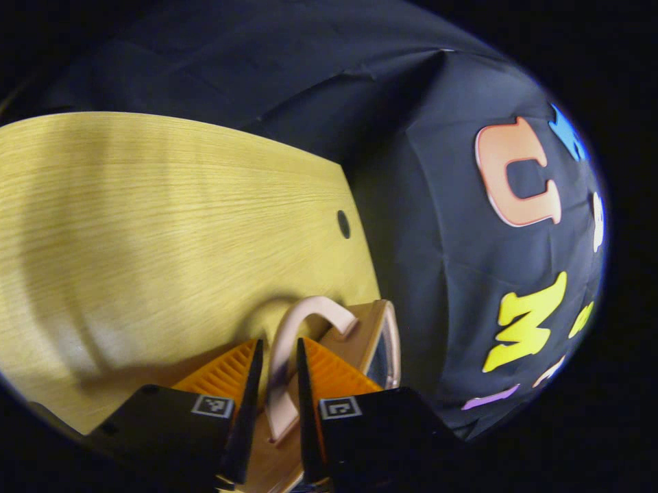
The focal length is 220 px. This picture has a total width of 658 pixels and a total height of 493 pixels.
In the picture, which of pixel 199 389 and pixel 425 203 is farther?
pixel 425 203

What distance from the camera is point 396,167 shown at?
391mm

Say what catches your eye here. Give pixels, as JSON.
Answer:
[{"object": "suitcase shell", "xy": [375, 329]}, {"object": "table", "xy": [125, 225]}]

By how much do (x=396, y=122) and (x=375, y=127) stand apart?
4.6 cm

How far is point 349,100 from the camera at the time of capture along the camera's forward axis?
0.352m

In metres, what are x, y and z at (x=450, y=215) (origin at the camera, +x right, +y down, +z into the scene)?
(0.251, -0.070, 0.390)

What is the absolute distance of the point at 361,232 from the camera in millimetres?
439

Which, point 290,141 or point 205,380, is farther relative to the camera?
point 290,141

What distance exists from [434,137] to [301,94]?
11.28 inches

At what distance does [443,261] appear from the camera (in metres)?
0.423

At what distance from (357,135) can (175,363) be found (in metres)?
0.473

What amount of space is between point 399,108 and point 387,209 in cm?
24.5

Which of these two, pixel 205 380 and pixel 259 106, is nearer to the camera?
pixel 205 380

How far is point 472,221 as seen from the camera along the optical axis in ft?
1.240

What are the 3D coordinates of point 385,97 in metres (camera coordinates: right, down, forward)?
(0.135, -0.341, 0.335)

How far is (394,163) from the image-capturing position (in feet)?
1.278

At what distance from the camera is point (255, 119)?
0.391 metres

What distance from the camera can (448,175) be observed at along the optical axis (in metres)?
0.365
